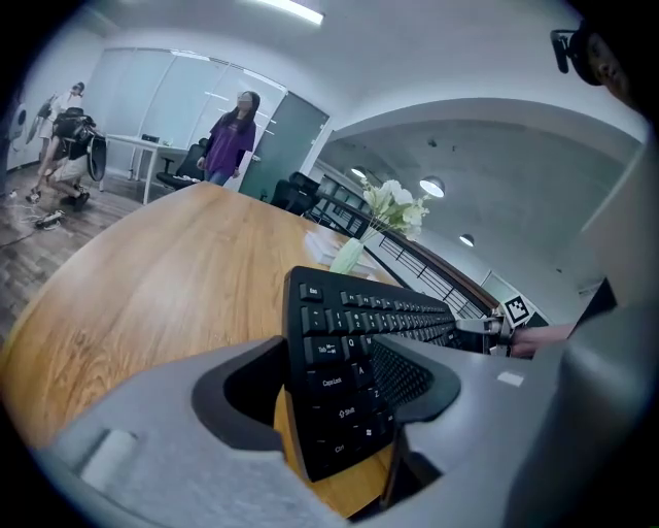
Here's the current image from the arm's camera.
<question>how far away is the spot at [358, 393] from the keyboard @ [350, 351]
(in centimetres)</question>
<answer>approx 3.2 cm</answer>
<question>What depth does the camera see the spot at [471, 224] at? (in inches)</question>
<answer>148.4 in from the camera.</answer>
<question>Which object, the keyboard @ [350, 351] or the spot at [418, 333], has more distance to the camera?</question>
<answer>The spot at [418, 333], by depth.</answer>
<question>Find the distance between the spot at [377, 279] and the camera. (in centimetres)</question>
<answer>It's roughly 63.2 cm from the lens.</answer>
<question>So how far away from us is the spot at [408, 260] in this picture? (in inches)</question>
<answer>The depth is 233.2 in.</answer>
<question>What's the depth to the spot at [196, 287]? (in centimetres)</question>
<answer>It's roughly 19.2 cm from the lens.</answer>
